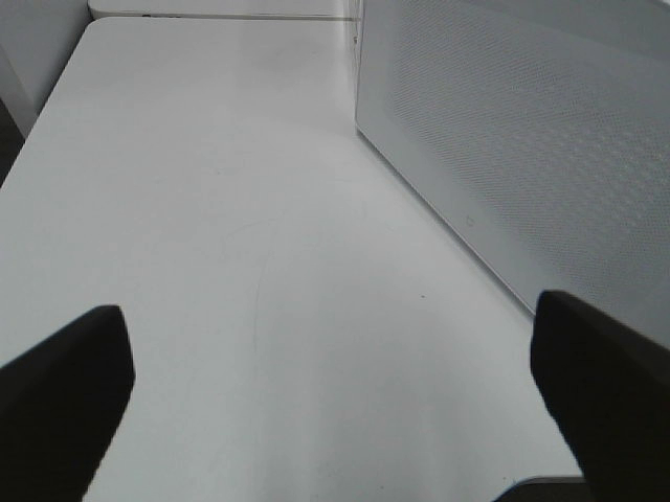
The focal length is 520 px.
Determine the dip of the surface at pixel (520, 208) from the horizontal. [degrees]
About 90°
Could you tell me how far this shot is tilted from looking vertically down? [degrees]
About 38°
